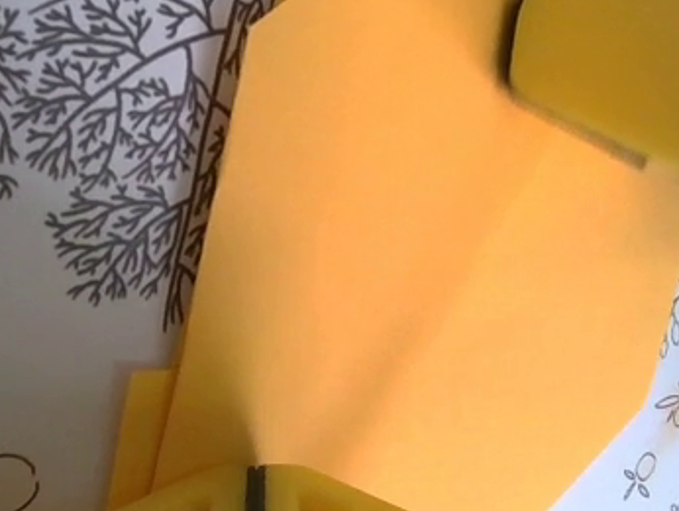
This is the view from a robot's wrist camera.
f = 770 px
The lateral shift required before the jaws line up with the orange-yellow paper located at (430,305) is 2.5 cm right.
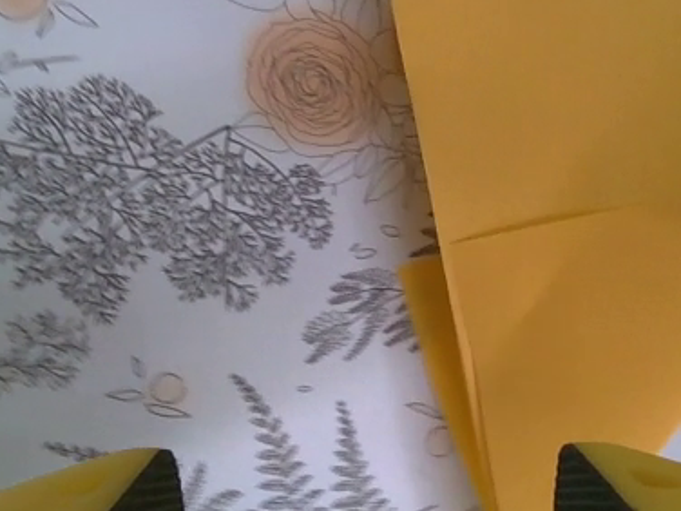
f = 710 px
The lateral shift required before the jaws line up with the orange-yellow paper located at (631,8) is 5.9 cm right.
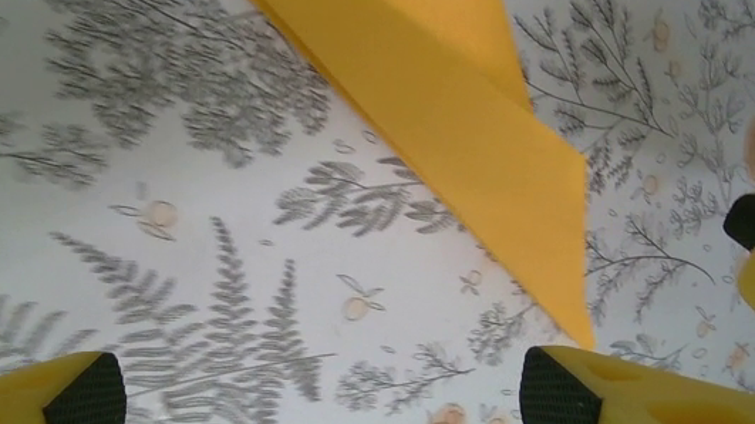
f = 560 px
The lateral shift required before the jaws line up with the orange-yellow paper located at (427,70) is 3.2 cm right.
